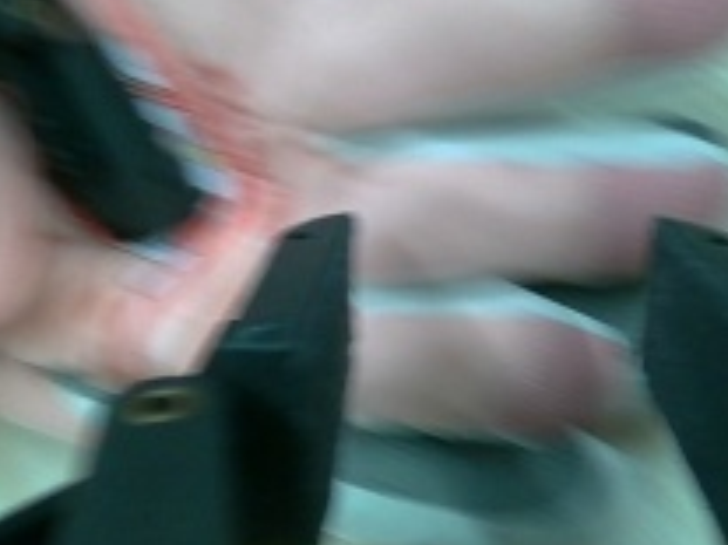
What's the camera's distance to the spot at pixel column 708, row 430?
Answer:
Roughly 8.1 centimeters.
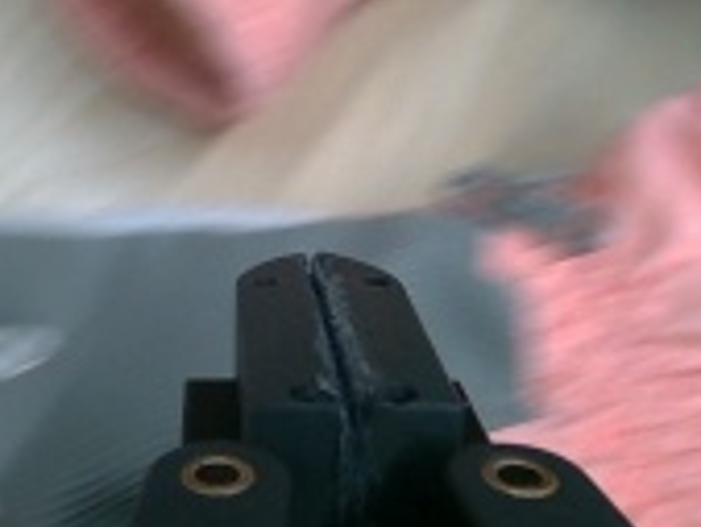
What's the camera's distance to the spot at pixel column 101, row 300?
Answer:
Roughly 16.1 centimeters.
